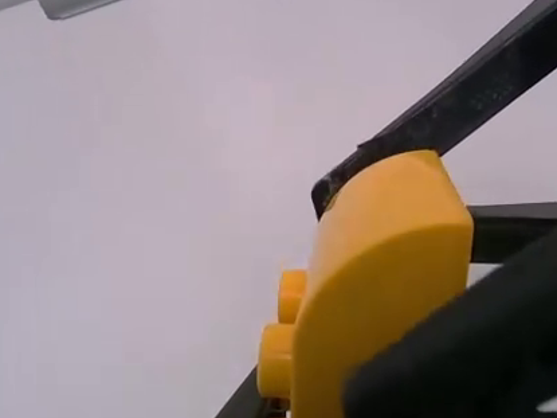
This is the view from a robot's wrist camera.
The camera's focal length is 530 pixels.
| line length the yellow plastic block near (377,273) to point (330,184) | 0.03 metres |
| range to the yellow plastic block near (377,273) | 0.06 metres |
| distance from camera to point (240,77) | 0.37 metres |
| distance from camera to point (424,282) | 0.06 metres |
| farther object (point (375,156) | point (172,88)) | point (172,88) |
